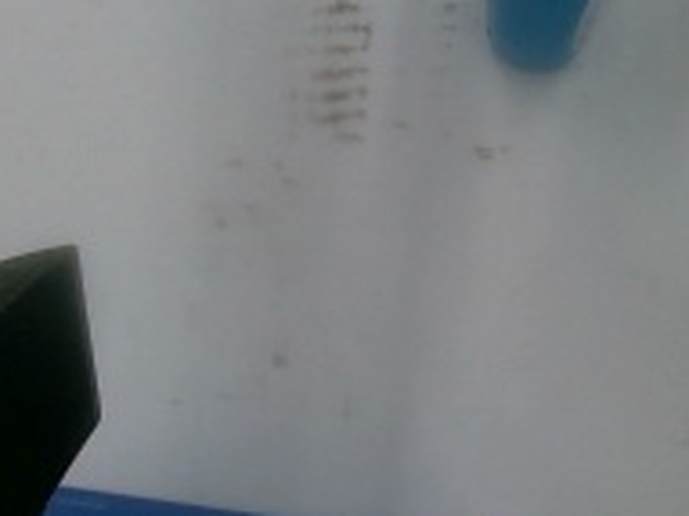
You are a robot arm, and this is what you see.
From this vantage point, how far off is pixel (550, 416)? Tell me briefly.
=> Roughly 0.371 m from the viewpoint.
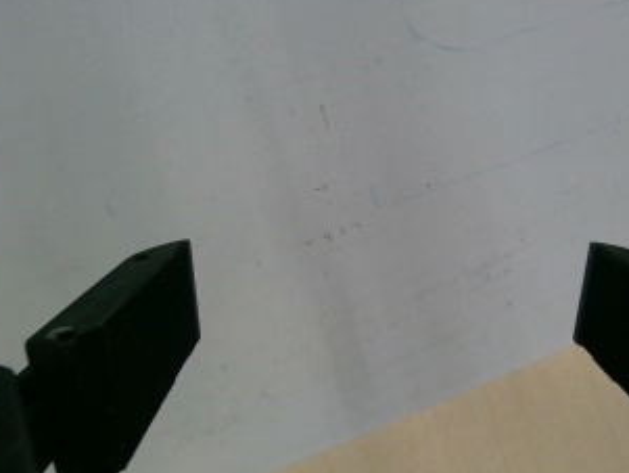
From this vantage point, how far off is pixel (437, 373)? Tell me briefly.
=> Roughly 0.265 m from the viewpoint.
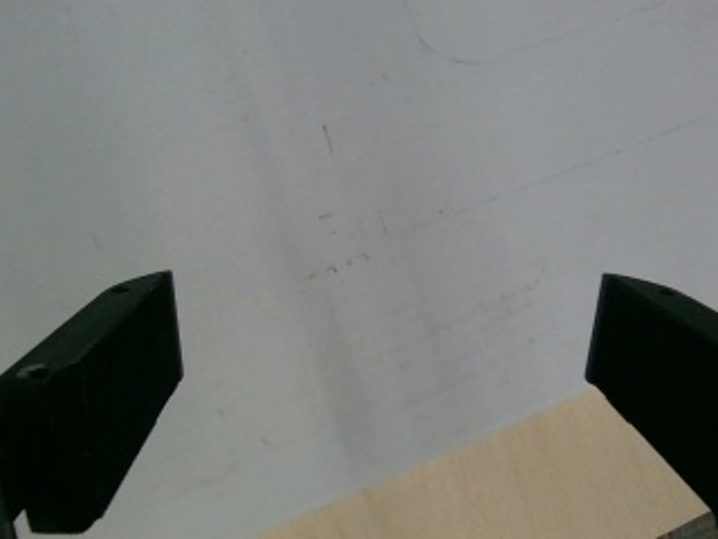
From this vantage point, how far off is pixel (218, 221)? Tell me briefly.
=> Roughly 0.241 m from the viewpoint.
